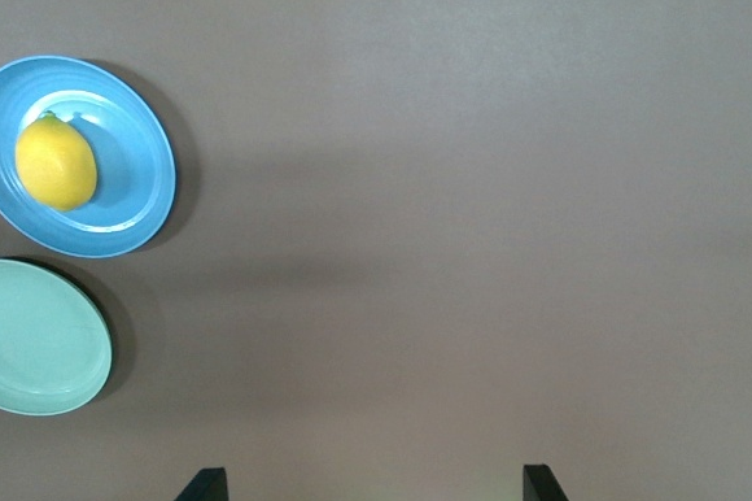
### How wide should I open the fingers to get around the lemon?
1. 2.6 in 2. 4.6 in
1. 2.6 in

### Range to the lemon?
1. 27.3 in 2. 18.1 in
2. 18.1 in

### From this vantage point, how far off is the blue plate?
1. 34.7 in 2. 20.6 in
2. 20.6 in

